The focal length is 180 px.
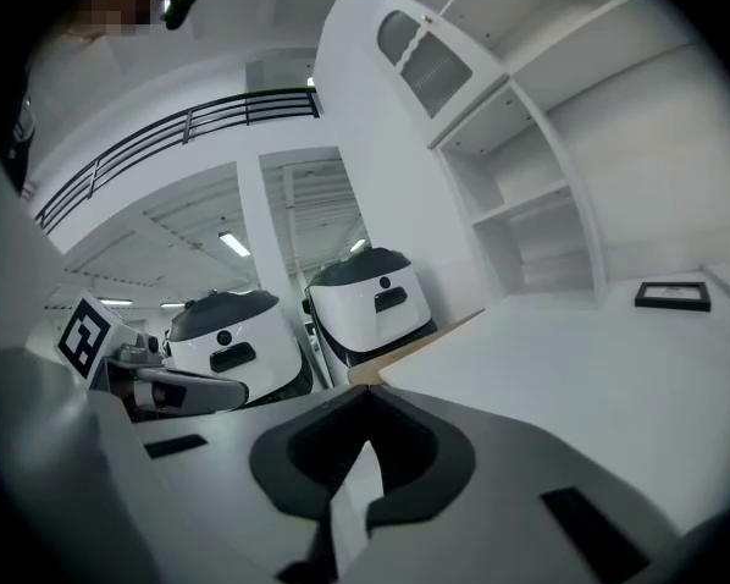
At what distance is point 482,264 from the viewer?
1.446 ft

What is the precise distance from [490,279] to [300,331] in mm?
1301

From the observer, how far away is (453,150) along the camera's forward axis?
435mm

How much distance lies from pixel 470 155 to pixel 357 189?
1.238m

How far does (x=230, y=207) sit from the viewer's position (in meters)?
2.186

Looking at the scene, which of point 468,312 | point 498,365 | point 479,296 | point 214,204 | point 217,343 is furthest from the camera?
point 214,204

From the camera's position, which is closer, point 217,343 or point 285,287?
point 217,343

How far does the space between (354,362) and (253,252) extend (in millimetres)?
1179

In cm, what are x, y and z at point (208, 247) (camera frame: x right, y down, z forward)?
(-296.1, -84.0, 284.6)

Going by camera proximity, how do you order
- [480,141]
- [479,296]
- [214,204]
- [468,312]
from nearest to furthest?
[480,141], [479,296], [468,312], [214,204]

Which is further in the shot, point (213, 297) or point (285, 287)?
point (285, 287)

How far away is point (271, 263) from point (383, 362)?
47.36 inches

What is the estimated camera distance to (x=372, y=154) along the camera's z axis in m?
1.120

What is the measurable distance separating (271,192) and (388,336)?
99.35 inches

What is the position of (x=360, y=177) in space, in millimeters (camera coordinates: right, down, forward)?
(-42, -950, 1391)

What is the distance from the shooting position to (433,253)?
94.1 cm

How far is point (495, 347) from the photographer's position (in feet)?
0.915

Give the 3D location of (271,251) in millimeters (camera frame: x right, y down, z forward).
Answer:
(-738, -323, 1358)

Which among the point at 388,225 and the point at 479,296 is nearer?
the point at 479,296

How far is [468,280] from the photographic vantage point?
2.557ft

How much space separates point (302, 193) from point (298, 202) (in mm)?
235

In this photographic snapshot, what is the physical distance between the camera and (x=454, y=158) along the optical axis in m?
0.437

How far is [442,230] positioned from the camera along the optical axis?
0.828 metres
